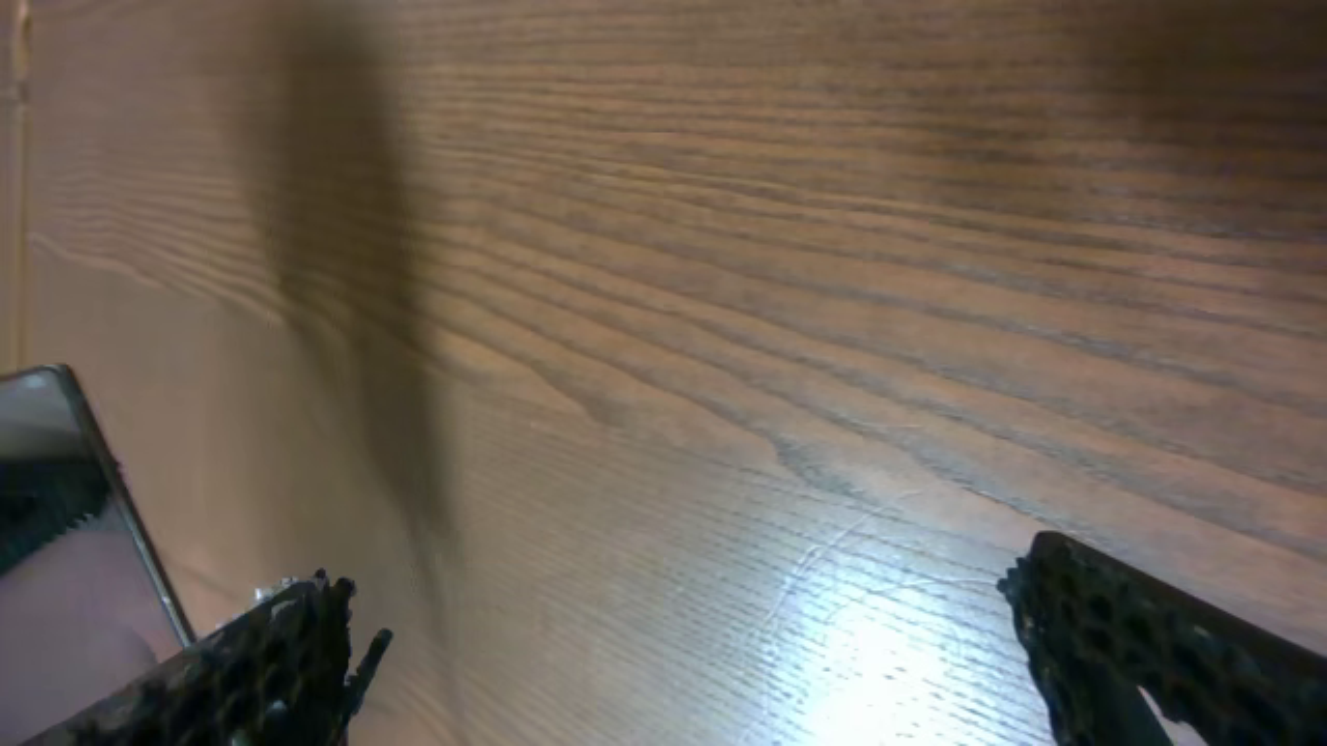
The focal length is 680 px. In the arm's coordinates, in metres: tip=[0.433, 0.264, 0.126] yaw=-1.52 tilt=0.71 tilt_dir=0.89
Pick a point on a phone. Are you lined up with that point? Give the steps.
Phone: pixel (94, 624)
Going straight down, the gripper lands at: (890, 492)
Offset right in the image ≈ -0.230 m
Offset up in the image ≈ -0.048 m
Image right, in the arm's axes = (cos(yaw), sin(yaw)) = (cos(-1.52), sin(-1.52)) = (0.051, -0.999)
Image up, in the arm's axes = (-sin(yaw), cos(yaw)) = (0.999, 0.051)
Move = offset right × image right + offset up × image up = -0.230 × (0.051, -0.999) + (-0.048) × (0.999, 0.051) = (-0.060, 0.227) m
New position = tip + move = (0.433, 0.264) + (-0.060, 0.227) = (0.373, 0.491) m
Distance to move = √((-0.060)² + 0.227²) = 0.235 m
Lined up (within 0.02 m)? 0.235 ≥ 0.02, so no
